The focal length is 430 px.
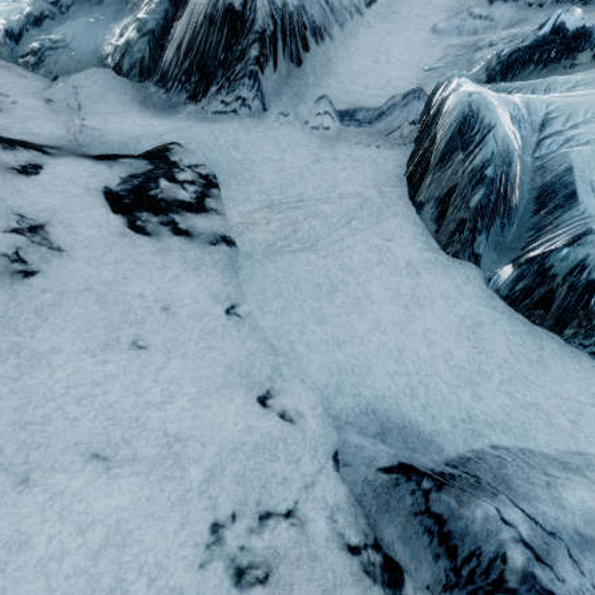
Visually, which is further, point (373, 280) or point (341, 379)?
point (373, 280)

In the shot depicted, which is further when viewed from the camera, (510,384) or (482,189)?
(482,189)

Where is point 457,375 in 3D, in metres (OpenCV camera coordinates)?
(1.60, 0.79, 4.56)

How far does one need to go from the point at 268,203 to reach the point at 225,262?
1.51 metres

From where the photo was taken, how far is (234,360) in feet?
13.6

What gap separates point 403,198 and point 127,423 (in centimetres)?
512

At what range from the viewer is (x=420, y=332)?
4.90m

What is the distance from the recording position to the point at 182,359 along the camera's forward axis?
394 centimetres

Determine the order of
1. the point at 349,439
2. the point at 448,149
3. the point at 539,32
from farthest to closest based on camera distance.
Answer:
1. the point at 539,32
2. the point at 448,149
3. the point at 349,439

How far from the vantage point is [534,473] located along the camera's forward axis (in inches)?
145

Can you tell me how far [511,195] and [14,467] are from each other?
19.7ft

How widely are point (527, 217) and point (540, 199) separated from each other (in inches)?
11.4

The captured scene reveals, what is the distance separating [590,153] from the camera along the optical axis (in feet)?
19.7

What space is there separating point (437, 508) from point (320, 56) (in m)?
9.37

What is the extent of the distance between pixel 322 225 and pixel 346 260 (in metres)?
0.77

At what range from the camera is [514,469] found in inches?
145

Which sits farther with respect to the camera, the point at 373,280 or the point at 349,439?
the point at 373,280

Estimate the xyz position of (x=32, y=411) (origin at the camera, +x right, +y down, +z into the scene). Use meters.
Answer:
(-1.97, 0.84, 2.96)

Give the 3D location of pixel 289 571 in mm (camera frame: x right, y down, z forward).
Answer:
(-64, 1772, 2752)

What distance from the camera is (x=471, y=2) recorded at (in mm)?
11922

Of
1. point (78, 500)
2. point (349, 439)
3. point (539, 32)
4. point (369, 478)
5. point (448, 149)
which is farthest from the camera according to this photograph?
point (539, 32)

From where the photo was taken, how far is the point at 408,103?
7.94 meters

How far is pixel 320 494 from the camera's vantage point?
3302 millimetres
